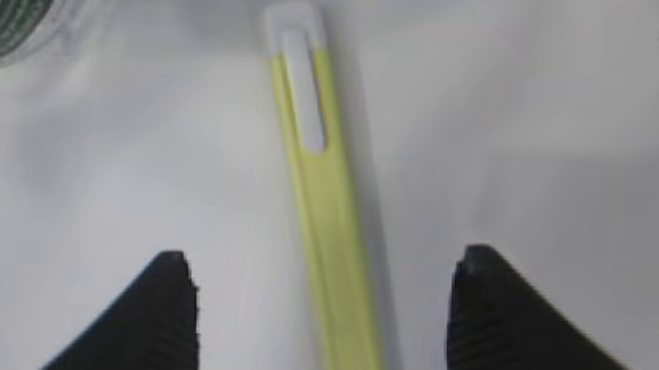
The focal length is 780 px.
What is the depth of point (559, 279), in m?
0.202
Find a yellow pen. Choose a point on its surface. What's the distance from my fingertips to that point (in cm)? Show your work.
Where the fingertips would meet: pixel (317, 271), depth ≈ 12.1 cm
Yellow pen: pixel (295, 34), depth ≈ 18.8 cm
Forward = object depth − fingertip depth = 18.8 − 12.1 = 6.7 cm
Right of the fingertips ≈ -0.6 cm
Down from the fingertips ≈ -4.3 cm
Straight-line distance = √(forward² + right² + down²) = √(6.7² + (-0.6)² + (-4.3)²) = 8.0 cm
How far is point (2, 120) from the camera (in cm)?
20.4
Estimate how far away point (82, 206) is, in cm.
20.5
